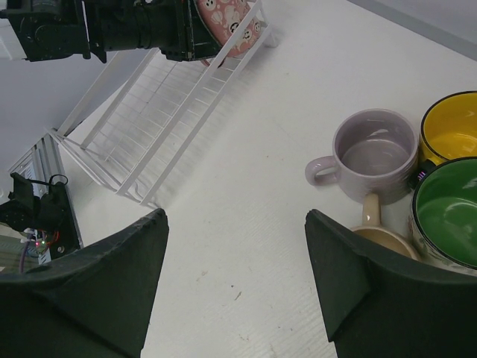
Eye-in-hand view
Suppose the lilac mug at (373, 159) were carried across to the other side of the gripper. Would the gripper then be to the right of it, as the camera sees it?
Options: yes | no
yes
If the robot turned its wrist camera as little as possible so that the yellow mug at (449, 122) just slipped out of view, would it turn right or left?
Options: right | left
left
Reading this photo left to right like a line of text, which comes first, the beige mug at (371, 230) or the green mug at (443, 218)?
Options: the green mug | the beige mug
the beige mug
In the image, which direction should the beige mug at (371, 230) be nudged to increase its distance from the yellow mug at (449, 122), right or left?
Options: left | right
left
